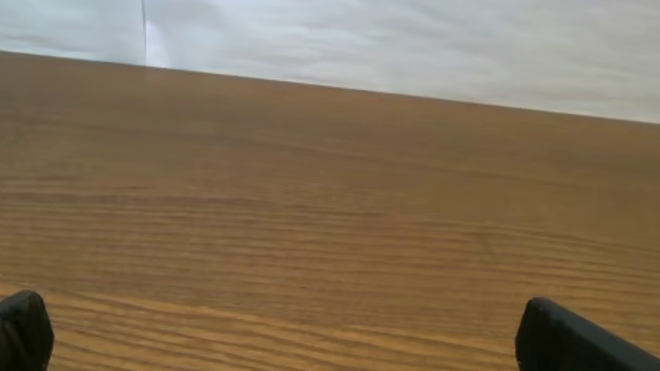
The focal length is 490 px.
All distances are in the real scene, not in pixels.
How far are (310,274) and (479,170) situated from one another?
9.34 inches

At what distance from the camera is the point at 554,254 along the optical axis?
1.334 ft

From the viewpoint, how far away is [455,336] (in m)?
0.322

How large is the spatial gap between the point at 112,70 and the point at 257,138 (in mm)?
245

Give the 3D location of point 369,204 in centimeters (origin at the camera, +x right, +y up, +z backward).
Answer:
(3.4, -1.7, -42.9)

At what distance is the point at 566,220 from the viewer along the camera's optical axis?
1.481 feet

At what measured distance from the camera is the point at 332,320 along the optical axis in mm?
318

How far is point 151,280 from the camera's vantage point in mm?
321

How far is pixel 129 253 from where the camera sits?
1.114ft

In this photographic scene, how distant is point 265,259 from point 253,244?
19mm

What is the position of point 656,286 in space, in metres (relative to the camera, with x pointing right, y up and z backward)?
(0.247, -0.076, -0.394)

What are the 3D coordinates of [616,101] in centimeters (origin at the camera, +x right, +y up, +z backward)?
(36.0, 10.7, -64.3)

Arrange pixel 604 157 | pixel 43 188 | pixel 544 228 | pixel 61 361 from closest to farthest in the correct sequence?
pixel 61 361 < pixel 43 188 < pixel 544 228 < pixel 604 157

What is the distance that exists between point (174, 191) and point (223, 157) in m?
0.070

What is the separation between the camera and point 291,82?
630 millimetres

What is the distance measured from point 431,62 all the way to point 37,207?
470 millimetres

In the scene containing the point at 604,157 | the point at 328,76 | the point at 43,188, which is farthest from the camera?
the point at 328,76

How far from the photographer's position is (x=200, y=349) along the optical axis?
0.926 feet

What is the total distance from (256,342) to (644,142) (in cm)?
54.3

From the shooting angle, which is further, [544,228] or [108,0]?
[108,0]

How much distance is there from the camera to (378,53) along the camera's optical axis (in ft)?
1.999

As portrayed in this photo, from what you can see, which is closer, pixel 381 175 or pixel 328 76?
pixel 381 175

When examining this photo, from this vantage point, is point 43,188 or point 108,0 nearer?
point 43,188
